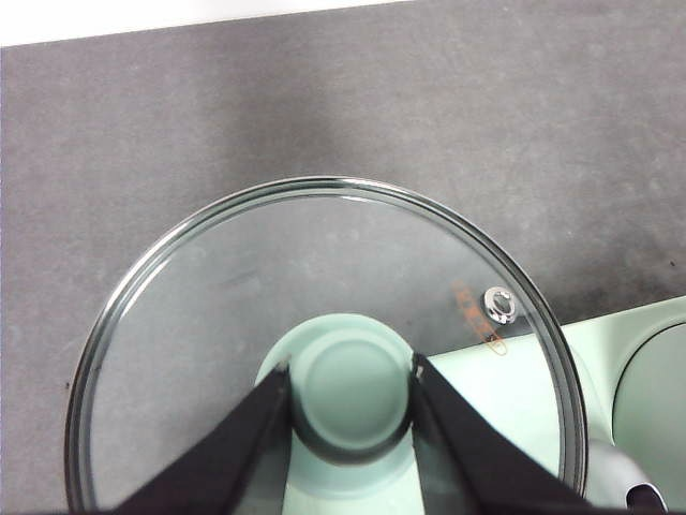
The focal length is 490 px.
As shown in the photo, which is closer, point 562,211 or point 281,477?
point 281,477

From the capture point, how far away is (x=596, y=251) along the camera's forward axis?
0.392m

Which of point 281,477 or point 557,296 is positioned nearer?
point 281,477

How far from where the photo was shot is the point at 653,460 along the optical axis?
10.14 inches

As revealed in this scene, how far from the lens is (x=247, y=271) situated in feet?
0.569

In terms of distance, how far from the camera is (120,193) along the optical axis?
0.363 meters

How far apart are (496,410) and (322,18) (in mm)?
380

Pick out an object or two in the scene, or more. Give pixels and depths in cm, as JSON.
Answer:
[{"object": "lid", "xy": [321, 343], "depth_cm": 11.6}]

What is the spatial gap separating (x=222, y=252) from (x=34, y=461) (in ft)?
0.799

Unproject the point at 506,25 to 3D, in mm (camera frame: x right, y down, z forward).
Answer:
(143, -214, 450)

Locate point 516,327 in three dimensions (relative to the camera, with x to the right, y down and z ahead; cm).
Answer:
(5.6, 2.4, 16.7)

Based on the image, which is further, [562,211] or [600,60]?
[600,60]

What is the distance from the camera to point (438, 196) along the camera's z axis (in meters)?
0.391

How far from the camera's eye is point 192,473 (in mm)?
75

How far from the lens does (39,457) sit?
1.006ft

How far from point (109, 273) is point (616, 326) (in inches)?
13.49

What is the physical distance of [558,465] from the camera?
0.499ft

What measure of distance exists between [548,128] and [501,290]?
0.301m
